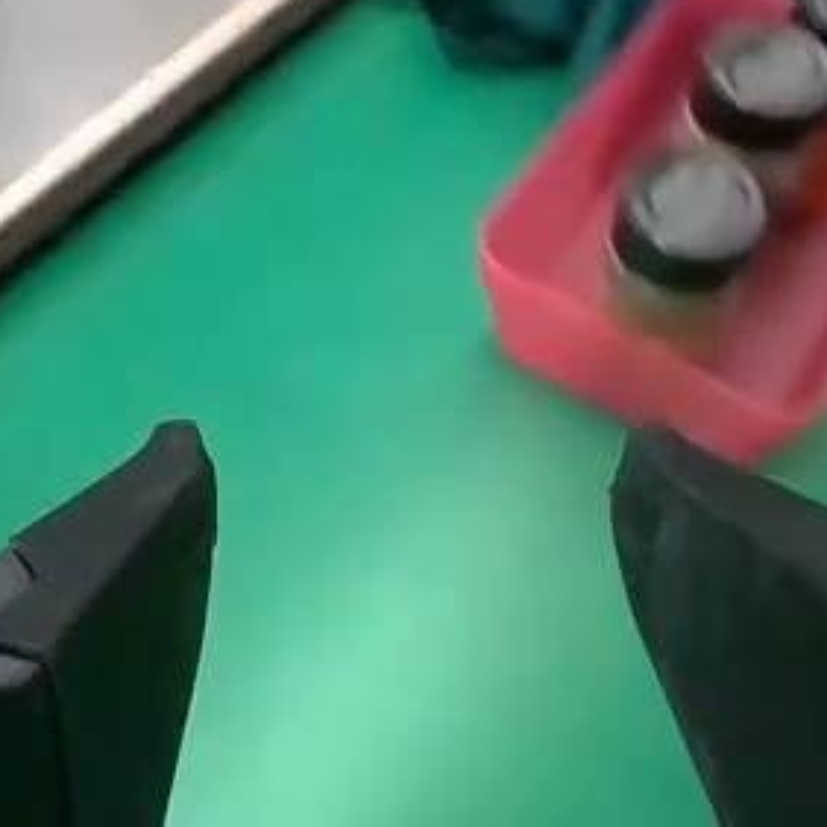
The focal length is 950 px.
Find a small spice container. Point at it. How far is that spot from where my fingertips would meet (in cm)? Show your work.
Where the fingertips would meet: at (411, 474), depth ~ 11.0 cm
Small spice container: at (687, 212), depth ~ 28.9 cm
Forward = object depth - fingertip depth = 28.9 - 11.0 = 17.9 cm
Right of the fingertips ~ 10.1 cm
Down from the fingertips ~ -4.8 cm
Distance = sqrt(forward**2 + right**2 + down**2) = sqrt(17.9**2 + 10.1**2 + (-4.8)**2) = 21.1 cm
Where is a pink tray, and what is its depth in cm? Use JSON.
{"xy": [740, 403], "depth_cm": 29.9}
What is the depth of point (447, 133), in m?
0.459
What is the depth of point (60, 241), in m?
0.444
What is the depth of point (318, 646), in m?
0.335
